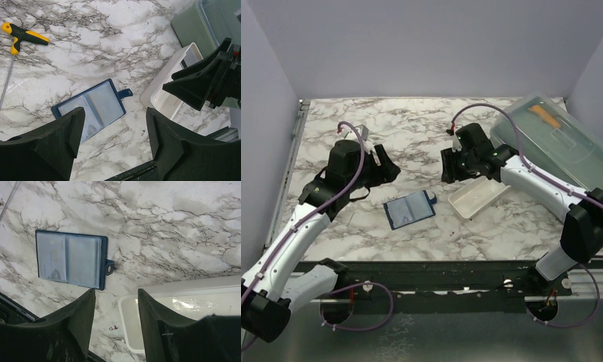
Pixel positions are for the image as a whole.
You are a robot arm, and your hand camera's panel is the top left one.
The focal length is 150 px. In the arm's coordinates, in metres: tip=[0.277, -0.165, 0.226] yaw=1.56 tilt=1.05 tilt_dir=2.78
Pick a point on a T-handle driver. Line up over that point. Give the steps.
T-handle driver: at (18, 35)
Where the gripper would land: (70, 107)
Gap right in the picture ≈ -0.102 m
Gap up in the picture ≈ 0.135 m
Picture right, in the arm's axes = (cos(yaw), sin(yaw)) = (cos(1.56), sin(1.56)) = (0.011, 1.000)
Picture up, in the arm's axes = (-sin(yaw), cos(yaw)) = (-1.000, 0.011)
Move = gap right × picture right + gap up × picture up = -0.102 × (0.011, 1.000) + 0.135 × (-1.000, 0.011) = (-0.136, -0.101) m
Goal = tip + move = (0.277, -0.165) + (-0.136, -0.101) = (0.141, -0.266) m
Length of the move = √((-0.136)² + (-0.101)²) = 0.169 m
Lined up before moving (within 0.02 m)? 0.169 ≥ 0.02, so no
